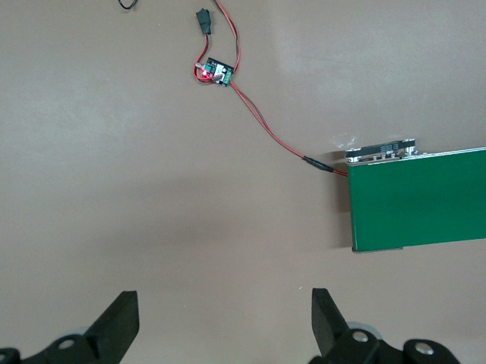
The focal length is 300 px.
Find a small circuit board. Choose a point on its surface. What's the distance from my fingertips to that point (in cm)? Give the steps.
Where the fingertips would meet: pixel (226, 296), depth ≈ 16.4 cm
Small circuit board: pixel (220, 71), depth ≈ 51.4 cm
Forward = object depth - fingertip depth = 51.4 - 16.4 = 35.0 cm
Right of the fingertips ≈ -3.3 cm
Down from the fingertips ≈ -26.2 cm
Straight-line distance = √(forward² + right² + down²) = √(35.0² + (-3.3)² + (-26.2)²) = 43.8 cm
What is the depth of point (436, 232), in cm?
48.0
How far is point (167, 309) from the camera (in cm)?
63.3
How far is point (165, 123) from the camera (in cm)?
54.9
